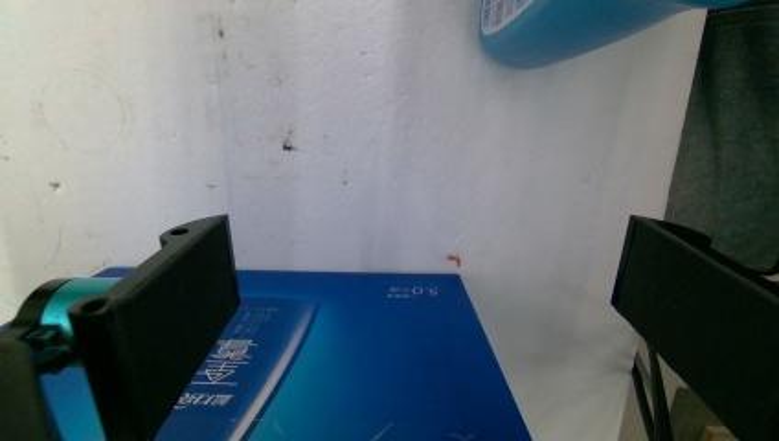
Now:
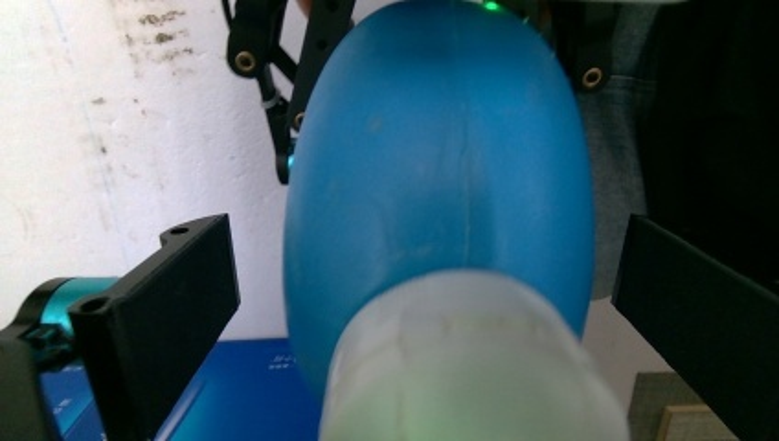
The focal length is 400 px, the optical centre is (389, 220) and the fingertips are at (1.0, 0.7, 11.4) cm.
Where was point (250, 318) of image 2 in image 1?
[355, 248]
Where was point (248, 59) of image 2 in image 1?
out of view
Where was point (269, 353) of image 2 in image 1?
[381, 285]
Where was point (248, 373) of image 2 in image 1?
[364, 303]
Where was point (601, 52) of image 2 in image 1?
out of view
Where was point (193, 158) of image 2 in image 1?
[319, 50]
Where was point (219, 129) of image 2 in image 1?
[353, 17]
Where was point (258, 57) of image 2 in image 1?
out of view
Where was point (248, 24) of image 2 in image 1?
out of view
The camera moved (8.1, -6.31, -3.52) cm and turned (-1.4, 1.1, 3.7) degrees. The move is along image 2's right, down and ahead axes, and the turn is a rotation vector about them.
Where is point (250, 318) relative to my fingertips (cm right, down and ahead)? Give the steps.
Same point in image 1: (355, 248)
Lens distortion: small
With the camera's turn undone = (355, 248) rotated by (1.4, -1.1, -3.7) degrees = (349, 241)
Shift in x = 349 − 250 = 99 px
Pixels from centre = 349 − 389 = -40 px
Depth = (focal length × move right − pixels from centre × move ahead) / shift = (400 × 8.1 − (-40) × (-3.52)) / 99 = (3240 − 140.8) / 99 = 3099.2 / 99 = 31.3 cm
Right of the camera = (x − centre x) × depth / focal length = (250 − 389) × 31.3 / 400 = -10.9 cm
Down from the camera = (y − centre y) × depth / focal length = (318 − 220) × 31.3 / 400 = 7.7 cm
Offset = (right, down, depth) − fingertips = (-10.9, 7.7, 31.3) − (1.0, 0.7, 11.4) = (-11.9, 7.0, 19.9) cm
If I closed now, would that point be between the fingertips? no
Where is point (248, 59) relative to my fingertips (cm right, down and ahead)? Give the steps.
Same point in image 1: out of view, so can't triangulate
Depth by eye ≈ 13.3 cm
Right of the camera = (x − centre x) × depth / focal length = (248 − 389) × 13.3 / 400 = -4.7 cm
Down from the camera = (y − centre y) × depth / focal length = (59 − 220) × 13.3 / 400 = -5.4 cm
Offset = (right, down, depth) − fingertips = (-4.7, -5.4, 13.3) − (1.0, 0.7, 11.4) = (-5.7, -6.1, 1.9) cm
If I closed now, would that point be between the fingertips? no
